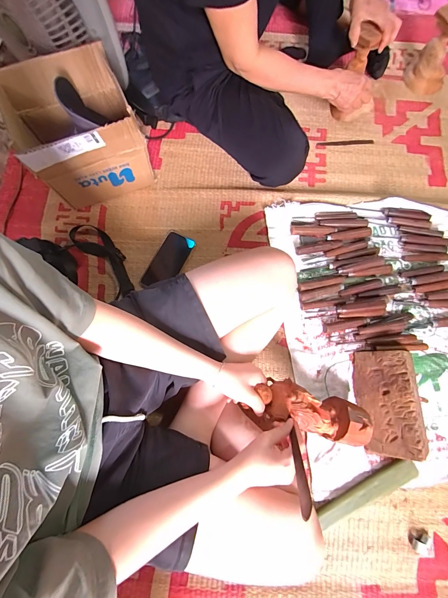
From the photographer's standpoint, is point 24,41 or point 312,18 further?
point 312,18

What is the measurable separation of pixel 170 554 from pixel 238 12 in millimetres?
876

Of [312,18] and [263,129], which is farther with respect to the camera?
[312,18]

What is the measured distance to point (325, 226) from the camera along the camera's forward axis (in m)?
0.707

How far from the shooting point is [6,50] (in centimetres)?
67.7

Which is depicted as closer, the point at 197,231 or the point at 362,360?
the point at 362,360

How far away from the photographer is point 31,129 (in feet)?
1.999

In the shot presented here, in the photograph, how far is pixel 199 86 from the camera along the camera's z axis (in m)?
0.657

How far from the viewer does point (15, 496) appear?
9.13 inches

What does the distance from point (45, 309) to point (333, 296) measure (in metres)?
0.581

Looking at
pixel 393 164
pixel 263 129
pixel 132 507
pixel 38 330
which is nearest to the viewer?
pixel 38 330

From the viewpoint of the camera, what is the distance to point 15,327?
0.270m

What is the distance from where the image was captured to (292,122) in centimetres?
67.2

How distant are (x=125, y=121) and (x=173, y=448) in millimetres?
583

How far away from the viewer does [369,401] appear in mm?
583

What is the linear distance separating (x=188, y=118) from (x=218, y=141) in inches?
4.05

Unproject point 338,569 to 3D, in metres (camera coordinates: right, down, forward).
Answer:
(0.220, 0.521, 0.527)

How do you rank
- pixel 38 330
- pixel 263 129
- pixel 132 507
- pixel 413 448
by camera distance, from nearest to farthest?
pixel 38 330, pixel 132 507, pixel 413 448, pixel 263 129

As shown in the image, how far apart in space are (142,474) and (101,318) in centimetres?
22.8

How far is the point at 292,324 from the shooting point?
0.641 meters

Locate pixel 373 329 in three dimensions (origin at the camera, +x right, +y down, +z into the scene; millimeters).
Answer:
(345, 70, 633)

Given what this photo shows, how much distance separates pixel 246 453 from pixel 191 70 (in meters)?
0.793

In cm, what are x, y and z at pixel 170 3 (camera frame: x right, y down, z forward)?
(-10.4, -57.2, 53.4)
